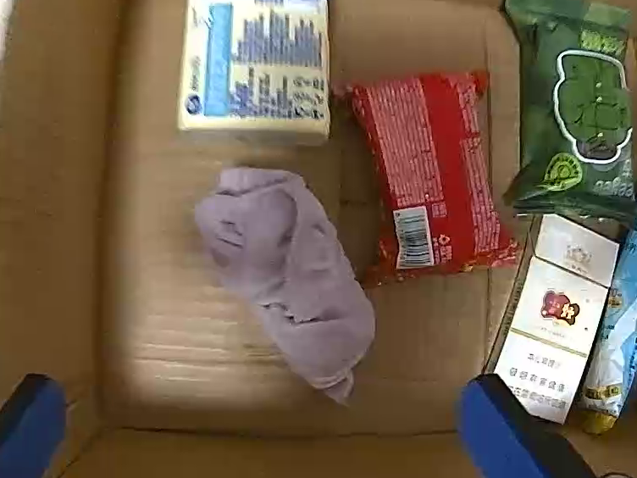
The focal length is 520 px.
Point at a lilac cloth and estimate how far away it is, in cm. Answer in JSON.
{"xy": [272, 244], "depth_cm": 20.8}
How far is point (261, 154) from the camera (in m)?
0.26
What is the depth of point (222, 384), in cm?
25.0
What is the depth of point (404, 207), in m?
0.23
